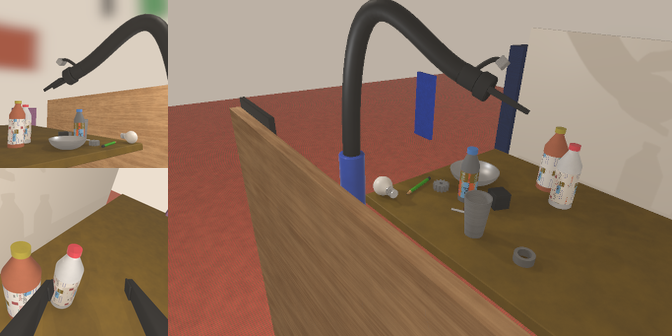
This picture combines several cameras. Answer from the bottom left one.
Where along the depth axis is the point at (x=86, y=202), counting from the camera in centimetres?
102.1 centimeters
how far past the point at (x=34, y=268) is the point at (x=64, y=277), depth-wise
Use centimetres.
3.9 centimeters
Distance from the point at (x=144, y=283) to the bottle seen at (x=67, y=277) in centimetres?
35.2 centimeters
